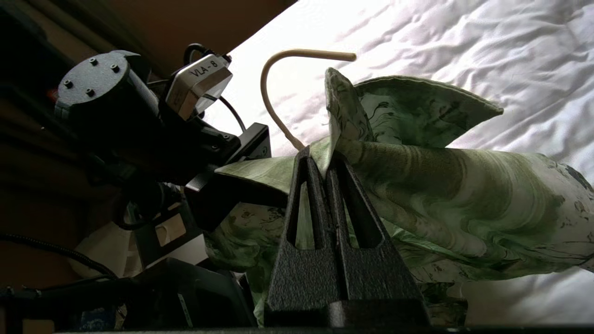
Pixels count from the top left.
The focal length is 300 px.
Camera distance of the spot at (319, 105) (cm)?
63.0

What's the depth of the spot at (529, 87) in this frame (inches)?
18.6

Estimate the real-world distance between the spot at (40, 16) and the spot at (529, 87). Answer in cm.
141.9

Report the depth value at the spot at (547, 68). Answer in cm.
47.3

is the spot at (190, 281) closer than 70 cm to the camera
Yes

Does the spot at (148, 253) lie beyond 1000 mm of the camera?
No

